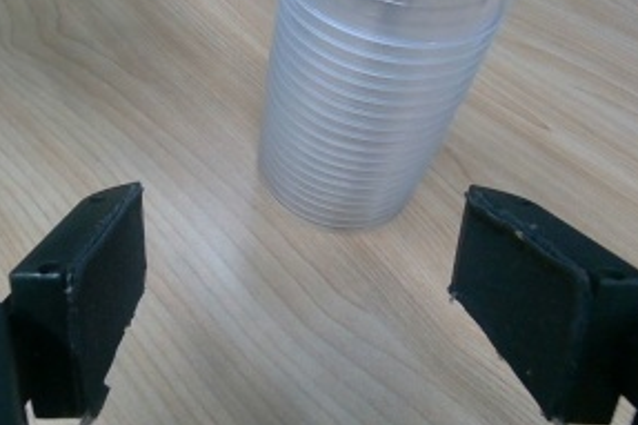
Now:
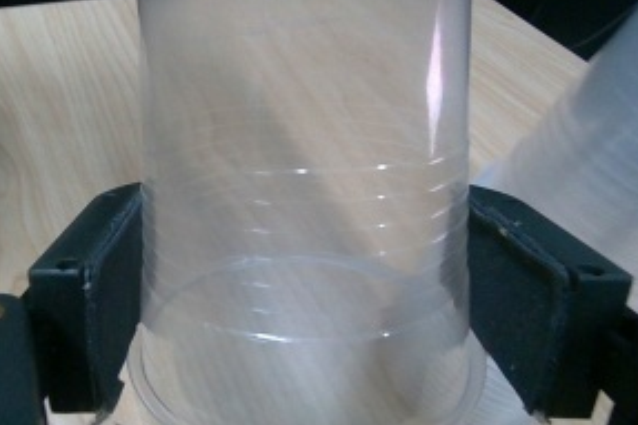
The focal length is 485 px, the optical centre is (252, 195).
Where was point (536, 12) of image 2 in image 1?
out of view
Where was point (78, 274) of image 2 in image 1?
on the gripper
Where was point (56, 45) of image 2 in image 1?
out of view
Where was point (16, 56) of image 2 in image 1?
out of view
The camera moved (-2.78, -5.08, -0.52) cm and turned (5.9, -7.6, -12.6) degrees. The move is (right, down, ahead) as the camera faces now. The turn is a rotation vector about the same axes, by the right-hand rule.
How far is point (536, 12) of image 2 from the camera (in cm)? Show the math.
Same point in image 1: out of view, so can't triangulate
Depth by eye ~ 122.0 cm
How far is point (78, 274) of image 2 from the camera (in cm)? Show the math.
Same point in image 1: it moves with the camera, so can't triangulate
Depth by eye ~ 7.2 cm
